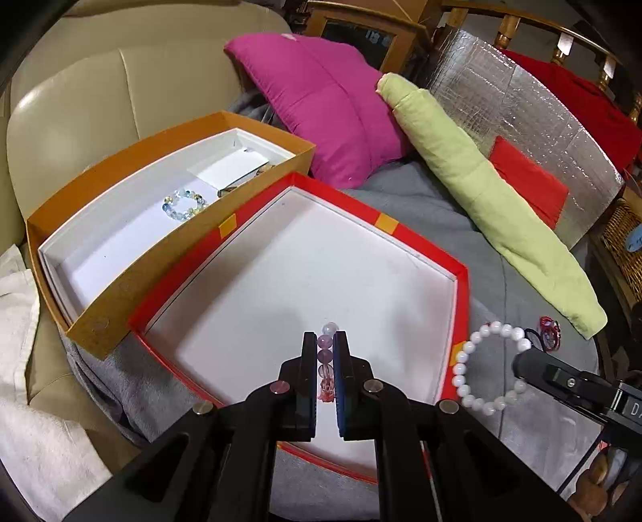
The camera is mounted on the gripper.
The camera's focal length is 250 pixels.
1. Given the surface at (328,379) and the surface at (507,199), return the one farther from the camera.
It would be the surface at (507,199).
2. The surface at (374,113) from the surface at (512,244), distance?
Best guess: 15.2 inches.
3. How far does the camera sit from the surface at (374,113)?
It's roughly 14.7 inches from the lens.
